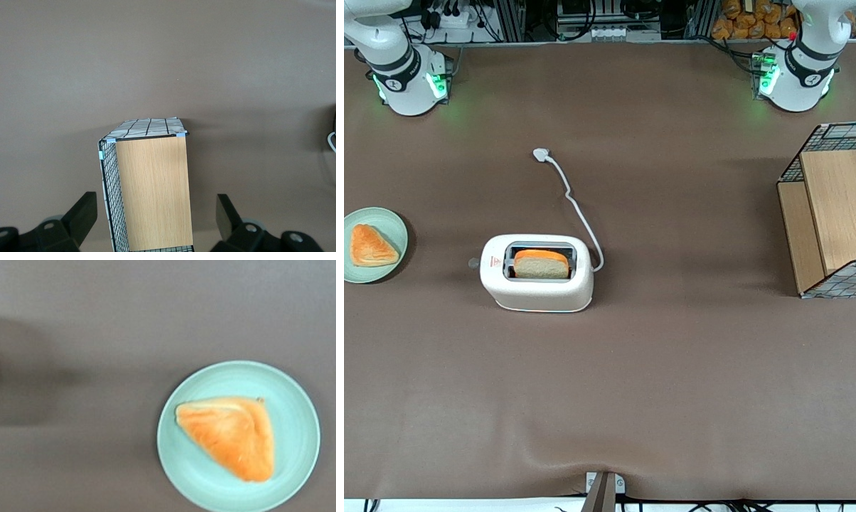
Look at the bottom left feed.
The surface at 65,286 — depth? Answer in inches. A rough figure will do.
About 22 in from the camera.
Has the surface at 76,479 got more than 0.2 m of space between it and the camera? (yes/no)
Yes.
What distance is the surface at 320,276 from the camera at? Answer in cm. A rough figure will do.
Roughly 51 cm from the viewpoint.
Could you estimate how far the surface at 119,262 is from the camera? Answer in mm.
I'd say 537 mm.
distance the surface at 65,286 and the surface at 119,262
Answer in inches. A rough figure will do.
Roughly 3 in in a straight line.
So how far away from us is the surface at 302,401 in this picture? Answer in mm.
Close to 524 mm.
